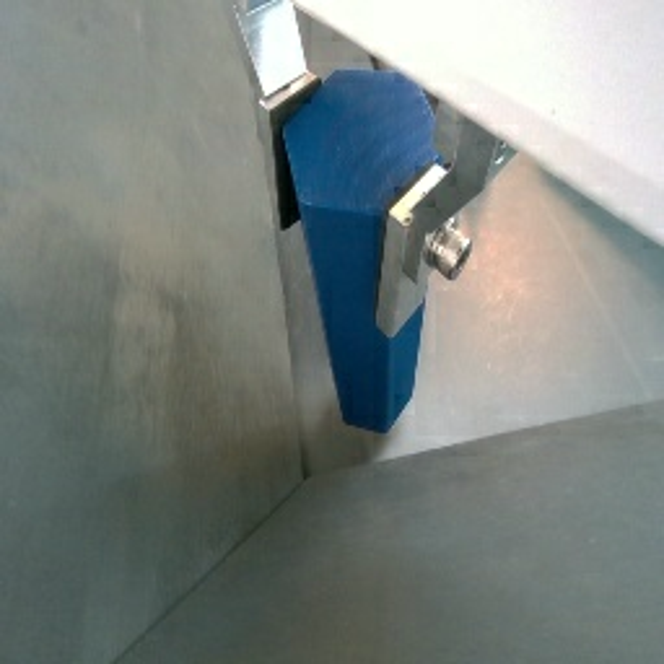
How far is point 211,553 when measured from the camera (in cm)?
18.8

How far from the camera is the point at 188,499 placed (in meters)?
0.190

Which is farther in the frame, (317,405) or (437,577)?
(317,405)

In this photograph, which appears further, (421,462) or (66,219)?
(421,462)

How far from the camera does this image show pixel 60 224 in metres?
0.198

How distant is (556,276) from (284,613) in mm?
297

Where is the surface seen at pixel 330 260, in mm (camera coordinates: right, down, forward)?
(2, -17, 130)

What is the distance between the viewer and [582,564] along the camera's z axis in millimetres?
154

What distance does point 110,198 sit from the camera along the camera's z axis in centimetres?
22.6

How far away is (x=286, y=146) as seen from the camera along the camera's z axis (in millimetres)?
127

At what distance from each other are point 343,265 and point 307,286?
0.649ft

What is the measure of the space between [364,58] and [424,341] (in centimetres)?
29.9

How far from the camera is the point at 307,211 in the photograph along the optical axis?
0.116 meters

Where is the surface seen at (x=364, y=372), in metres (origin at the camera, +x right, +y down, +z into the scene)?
(0.017, 0.013, 0.176)

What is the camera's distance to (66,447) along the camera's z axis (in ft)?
0.531

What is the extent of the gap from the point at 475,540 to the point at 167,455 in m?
0.143

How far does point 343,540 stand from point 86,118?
23.1 centimetres

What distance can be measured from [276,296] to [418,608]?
0.640ft

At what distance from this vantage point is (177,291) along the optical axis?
0.235 metres

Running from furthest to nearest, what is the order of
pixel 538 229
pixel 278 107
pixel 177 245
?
pixel 538 229 > pixel 177 245 > pixel 278 107

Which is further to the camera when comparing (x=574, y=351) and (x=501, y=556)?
(x=574, y=351)

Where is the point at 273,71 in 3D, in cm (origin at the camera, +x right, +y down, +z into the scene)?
(-1.6, -6.0, 12.5)

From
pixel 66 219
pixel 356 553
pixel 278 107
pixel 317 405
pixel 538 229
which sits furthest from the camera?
pixel 538 229
